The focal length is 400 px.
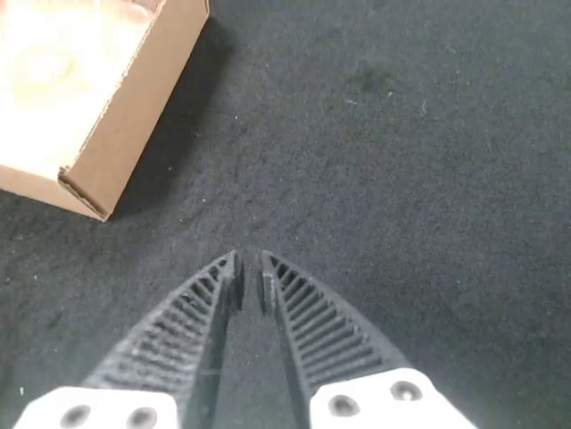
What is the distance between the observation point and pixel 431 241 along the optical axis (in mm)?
209

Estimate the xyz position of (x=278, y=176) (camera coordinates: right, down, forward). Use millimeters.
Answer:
(-1, -19, 225)

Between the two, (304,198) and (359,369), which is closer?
(359,369)

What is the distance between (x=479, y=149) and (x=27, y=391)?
26.1 centimetres

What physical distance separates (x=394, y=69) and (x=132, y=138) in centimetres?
16.1

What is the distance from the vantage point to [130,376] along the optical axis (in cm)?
8.4

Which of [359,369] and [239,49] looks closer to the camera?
[359,369]

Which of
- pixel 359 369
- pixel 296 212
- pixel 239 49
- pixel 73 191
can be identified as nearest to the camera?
pixel 359 369

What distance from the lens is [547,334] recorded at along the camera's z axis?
0.191 metres

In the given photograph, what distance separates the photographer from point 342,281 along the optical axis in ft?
0.663

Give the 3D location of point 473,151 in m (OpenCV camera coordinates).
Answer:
(0.109, -0.033, 0.228)

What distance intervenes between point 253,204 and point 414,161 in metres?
0.093

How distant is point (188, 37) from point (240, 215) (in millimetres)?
116

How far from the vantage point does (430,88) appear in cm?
24.5

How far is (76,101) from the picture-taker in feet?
0.782

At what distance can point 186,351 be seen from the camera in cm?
9.1

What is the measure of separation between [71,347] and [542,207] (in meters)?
0.248

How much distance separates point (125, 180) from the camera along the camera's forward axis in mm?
220

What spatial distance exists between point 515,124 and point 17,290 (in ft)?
0.932

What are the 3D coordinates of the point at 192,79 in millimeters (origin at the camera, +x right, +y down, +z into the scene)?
(-55, -81, 251)

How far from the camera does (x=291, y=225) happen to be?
0.214 metres

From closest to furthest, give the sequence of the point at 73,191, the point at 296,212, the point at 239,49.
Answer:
the point at 73,191 → the point at 296,212 → the point at 239,49

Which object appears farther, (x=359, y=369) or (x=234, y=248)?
(x=234, y=248)
